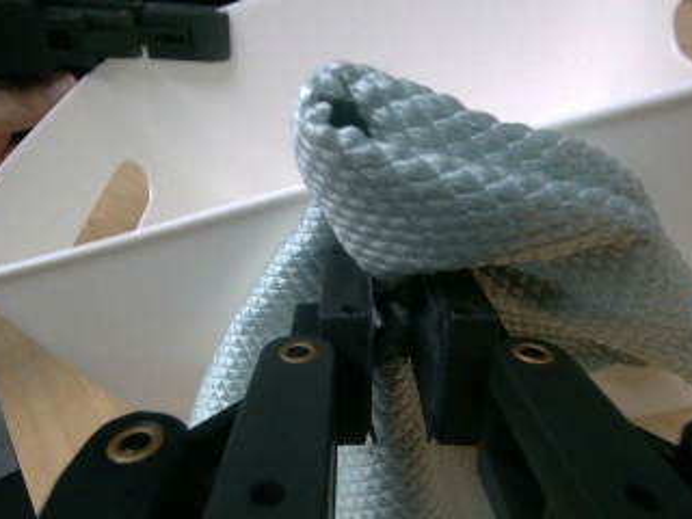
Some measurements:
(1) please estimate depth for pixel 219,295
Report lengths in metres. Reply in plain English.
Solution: The z-distance from the camera to pixel 219,295 is 0.118 metres.
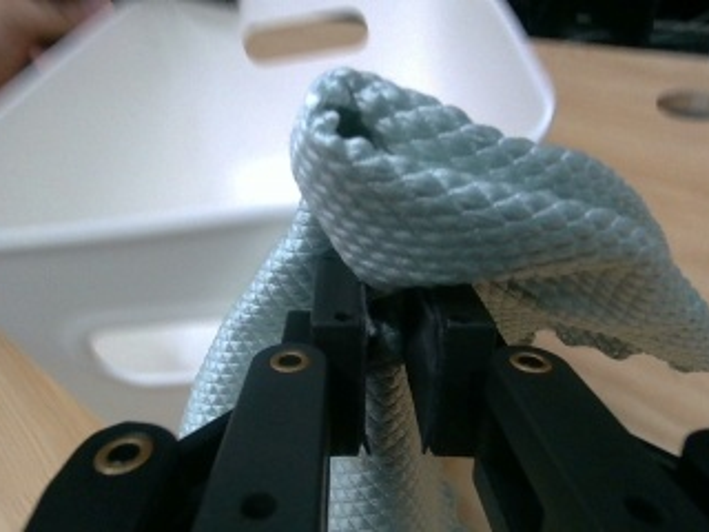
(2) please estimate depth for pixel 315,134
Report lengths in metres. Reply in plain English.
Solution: The z-distance from the camera to pixel 315,134 is 0.078 metres.
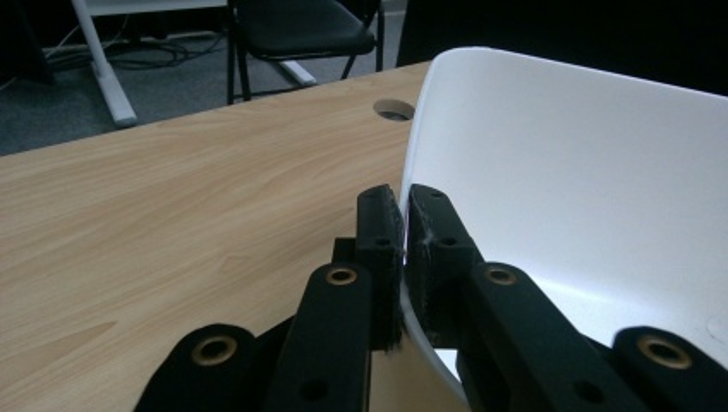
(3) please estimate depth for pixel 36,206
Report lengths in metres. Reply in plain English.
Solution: The z-distance from the camera to pixel 36,206 is 0.267 metres.
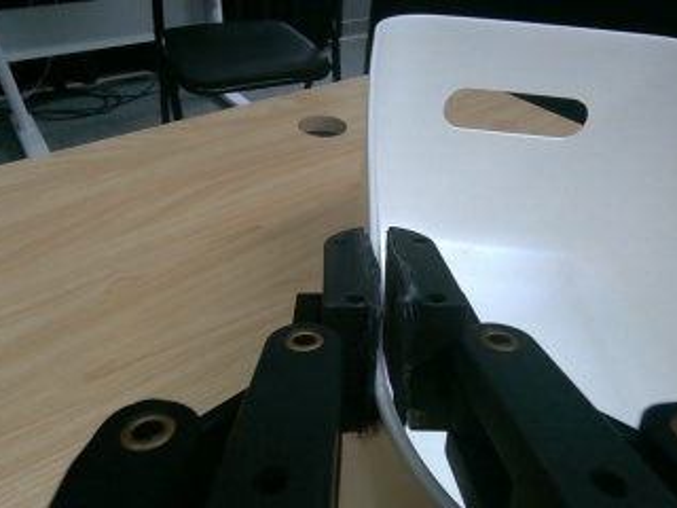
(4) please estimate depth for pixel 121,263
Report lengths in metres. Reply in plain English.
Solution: The z-distance from the camera to pixel 121,263 is 0.298 metres.
